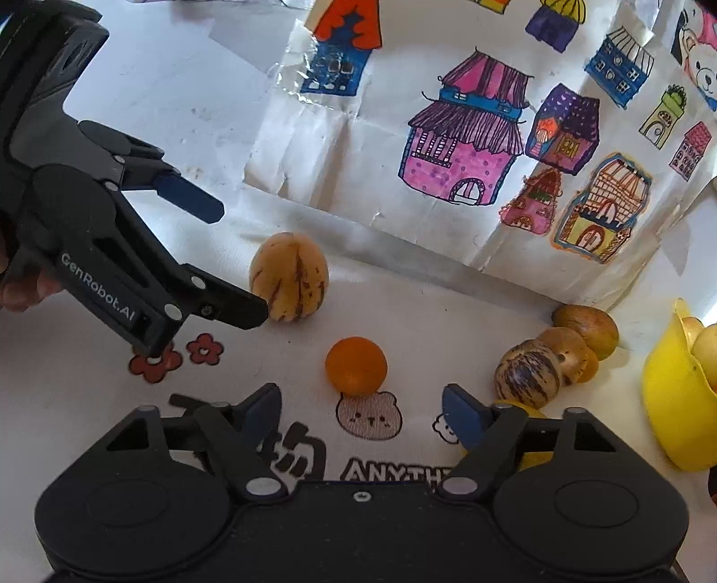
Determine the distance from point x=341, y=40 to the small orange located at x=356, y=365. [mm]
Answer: 196
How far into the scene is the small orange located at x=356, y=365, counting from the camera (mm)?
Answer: 174
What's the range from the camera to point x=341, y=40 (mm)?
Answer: 157
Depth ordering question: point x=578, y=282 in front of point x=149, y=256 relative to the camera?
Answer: No.
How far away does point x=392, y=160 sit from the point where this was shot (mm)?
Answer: 211
